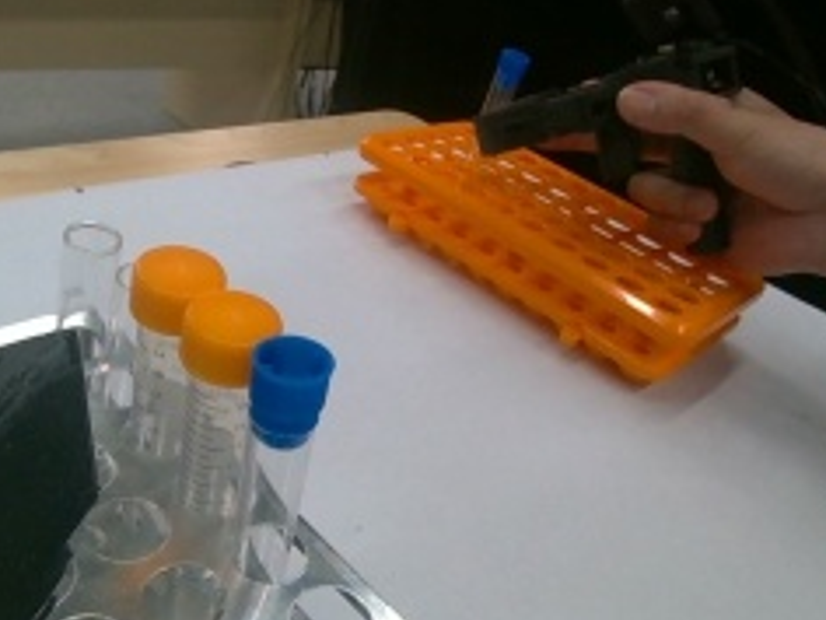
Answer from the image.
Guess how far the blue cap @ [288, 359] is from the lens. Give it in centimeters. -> 15.7 cm.
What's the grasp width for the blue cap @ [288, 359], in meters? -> 0.014 m.
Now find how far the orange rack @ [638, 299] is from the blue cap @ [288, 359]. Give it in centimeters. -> 28.4 cm.
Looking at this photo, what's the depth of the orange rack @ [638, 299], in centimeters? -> 39.6 cm.
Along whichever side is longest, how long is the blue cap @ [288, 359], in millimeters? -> 23 mm.
